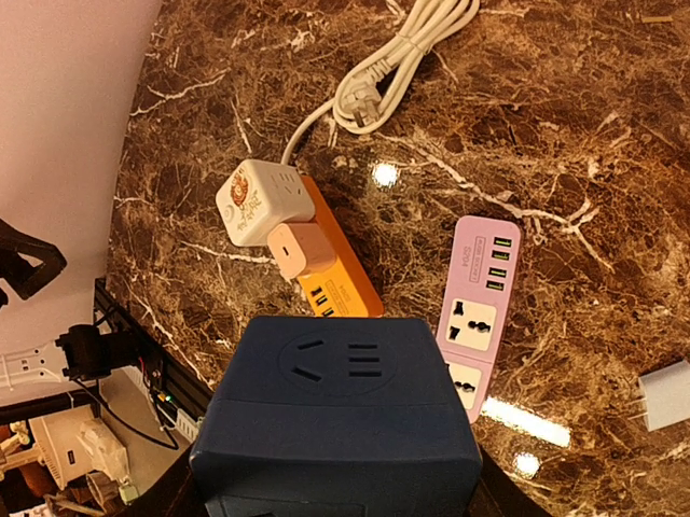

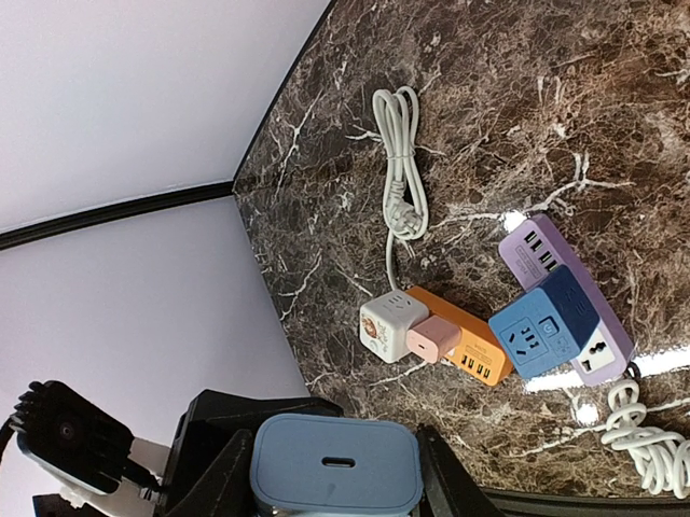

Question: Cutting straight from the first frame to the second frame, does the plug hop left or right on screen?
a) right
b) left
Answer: a

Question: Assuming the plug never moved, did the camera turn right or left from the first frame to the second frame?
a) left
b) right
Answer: a

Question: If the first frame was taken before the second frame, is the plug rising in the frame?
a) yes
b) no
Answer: b

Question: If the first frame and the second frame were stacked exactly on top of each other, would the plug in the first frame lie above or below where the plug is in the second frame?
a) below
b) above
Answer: b

